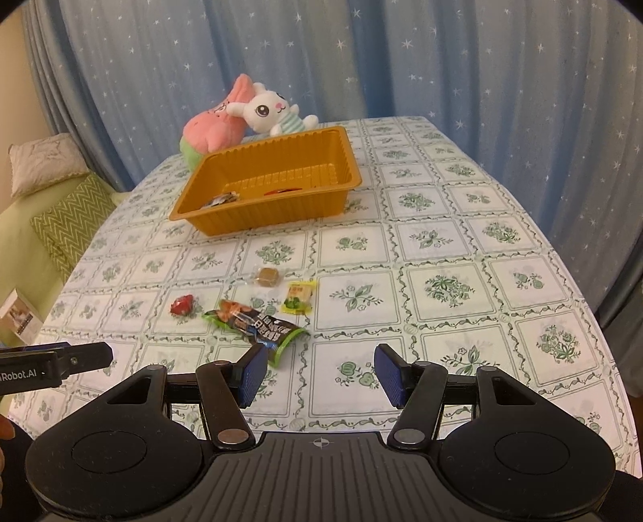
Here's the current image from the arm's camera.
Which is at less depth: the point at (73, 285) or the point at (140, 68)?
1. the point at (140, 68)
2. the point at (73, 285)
2.

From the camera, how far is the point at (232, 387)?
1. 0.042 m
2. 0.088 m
2.

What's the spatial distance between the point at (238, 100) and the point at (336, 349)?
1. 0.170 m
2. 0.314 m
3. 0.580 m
3.

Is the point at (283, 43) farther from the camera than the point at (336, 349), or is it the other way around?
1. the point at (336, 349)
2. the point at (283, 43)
2.

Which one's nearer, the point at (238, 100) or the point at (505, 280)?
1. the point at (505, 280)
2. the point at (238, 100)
1.

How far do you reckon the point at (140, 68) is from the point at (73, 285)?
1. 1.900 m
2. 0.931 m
2.

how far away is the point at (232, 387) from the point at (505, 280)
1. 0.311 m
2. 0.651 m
1.

